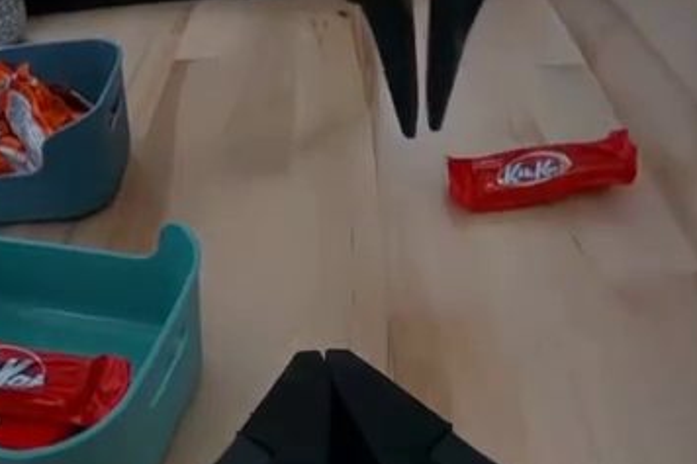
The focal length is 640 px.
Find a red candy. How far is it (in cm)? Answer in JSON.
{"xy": [523, 177], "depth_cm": 30.1}
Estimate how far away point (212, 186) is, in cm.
34.9
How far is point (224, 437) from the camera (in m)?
0.235
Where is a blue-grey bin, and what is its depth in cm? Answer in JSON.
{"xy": [67, 188], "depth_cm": 32.4}
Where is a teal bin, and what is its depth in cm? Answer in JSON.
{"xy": [46, 296], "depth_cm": 28.7}
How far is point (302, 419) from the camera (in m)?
0.078
